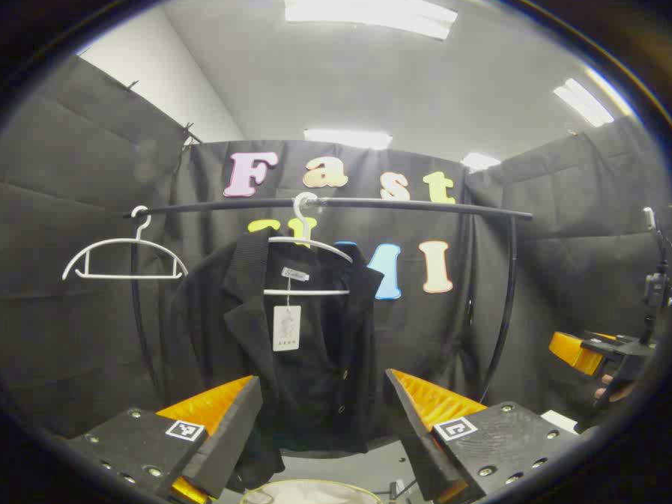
the surface at (274, 275) z distance from camera: 40 cm.
closest to lens, the surface at (469, 377) or the surface at (491, 192): The surface at (469, 377).
distance the surface at (491, 192) to the surface at (340, 178): 93 cm.
the surface at (303, 162) observed depth: 121 cm.
